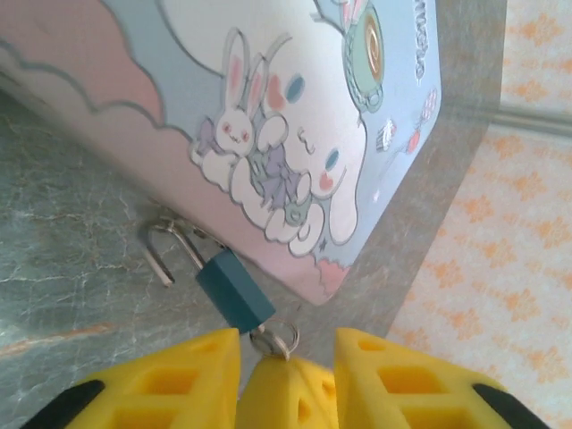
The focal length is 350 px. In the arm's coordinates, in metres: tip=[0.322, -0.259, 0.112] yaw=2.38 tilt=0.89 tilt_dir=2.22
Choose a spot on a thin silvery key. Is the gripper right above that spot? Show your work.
Thin silvery key: at (276, 339)
Spot straight below the gripper: (234, 309)
Error right in the image ≈ 0.007 m
Error up in the image ≈ -0.014 m
Image right, in the arm's axes = (cos(yaw), sin(yaw)) = (cos(2.38), sin(2.38)) = (-0.724, 0.690)
Image up, in the arm's axes = (-sin(yaw), cos(yaw)) = (-0.690, -0.724)
Move = error right · image right + error up · image up = 0.007 · (-0.724, 0.690) + (-0.014) · (-0.690, -0.724) = (0.005, 0.015) m
Goal = tip + move = (0.322, -0.259) + (0.005, 0.015) = (0.327, -0.244) m
Distance to move = √(0.005² + 0.015²) = 0.016 m
Lined up (within 0.02 m)? 0.016 < 0.02, so yes
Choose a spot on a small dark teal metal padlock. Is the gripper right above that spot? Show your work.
Small dark teal metal padlock: at (234, 289)
Spot straight below the gripper: (234, 309)
Error right in the image ≈ 0.003 m
Error up in the image ≈ 0.004 m
Image right, in the arm's axes = (cos(yaw), sin(yaw)) = (cos(2.38), sin(2.38)) = (-0.724, 0.690)
Image up, in the arm's axes = (-sin(yaw), cos(yaw)) = (-0.690, -0.724)
Move = error right · image right + error up · image up = 0.003 · (-0.724, 0.690) + 0.004 · (-0.690, -0.724) = (-0.005, -0.001) m
Goal = tip + move = (0.322, -0.259) + (-0.005, -0.001) = (0.317, -0.260) m
Distance to move = √((-0.005)² + (-0.001)²) = 0.005 m
Lined up (within 0.02 m)? 0.005 < 0.02, so yes
